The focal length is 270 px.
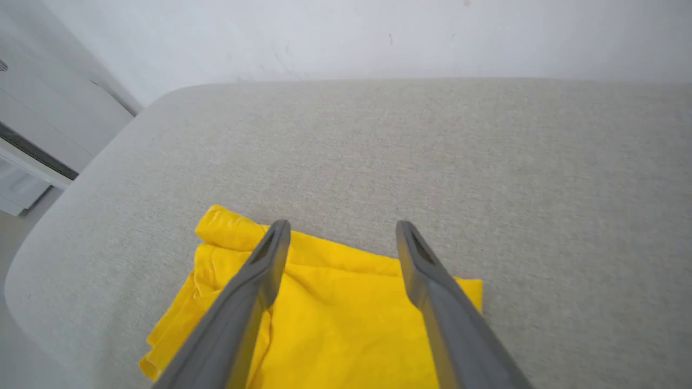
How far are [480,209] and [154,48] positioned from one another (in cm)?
90.1

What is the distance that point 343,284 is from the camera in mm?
201

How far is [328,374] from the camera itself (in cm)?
16.7

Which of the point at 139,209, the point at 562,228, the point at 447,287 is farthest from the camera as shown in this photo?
the point at 139,209

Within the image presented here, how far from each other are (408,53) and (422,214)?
0.375 m

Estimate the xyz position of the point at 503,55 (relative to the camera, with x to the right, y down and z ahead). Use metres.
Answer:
(0.263, -0.227, 0.432)

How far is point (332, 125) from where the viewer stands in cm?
34.8

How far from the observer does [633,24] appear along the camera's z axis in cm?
33.5

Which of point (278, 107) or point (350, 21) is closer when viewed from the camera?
point (278, 107)

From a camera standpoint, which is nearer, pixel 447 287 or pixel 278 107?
pixel 447 287

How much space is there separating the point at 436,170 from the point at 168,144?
434 millimetres

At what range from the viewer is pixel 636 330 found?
15.7 cm

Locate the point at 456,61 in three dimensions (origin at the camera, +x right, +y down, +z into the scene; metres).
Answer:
(0.198, -0.233, 0.467)

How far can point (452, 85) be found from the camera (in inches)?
13.84

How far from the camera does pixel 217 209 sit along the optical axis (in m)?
0.250

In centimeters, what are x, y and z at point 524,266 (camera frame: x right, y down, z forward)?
(13.3, 5.4, 19.4)

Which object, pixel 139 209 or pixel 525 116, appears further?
pixel 139 209

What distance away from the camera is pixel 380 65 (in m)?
0.525

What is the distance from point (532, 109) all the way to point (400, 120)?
0.474 ft

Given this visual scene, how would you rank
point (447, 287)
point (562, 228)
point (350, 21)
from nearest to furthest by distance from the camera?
point (447, 287) → point (562, 228) → point (350, 21)

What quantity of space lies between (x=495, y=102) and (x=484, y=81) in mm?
49

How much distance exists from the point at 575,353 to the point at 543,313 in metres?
0.027

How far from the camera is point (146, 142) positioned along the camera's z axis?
1.578 ft
